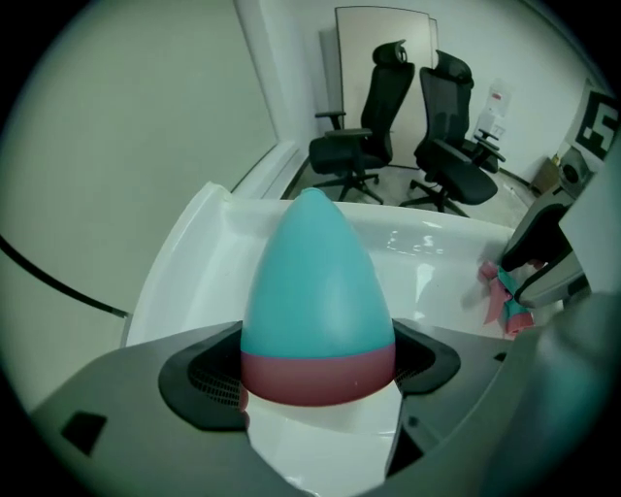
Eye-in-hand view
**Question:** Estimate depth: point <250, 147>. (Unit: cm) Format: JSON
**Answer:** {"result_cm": 103.5}

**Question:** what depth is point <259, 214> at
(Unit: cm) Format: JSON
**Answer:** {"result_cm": 15.6}

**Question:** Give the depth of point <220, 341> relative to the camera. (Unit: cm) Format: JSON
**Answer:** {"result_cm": 6.0}

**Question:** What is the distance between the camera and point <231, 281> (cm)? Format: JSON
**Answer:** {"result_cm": 15.4}

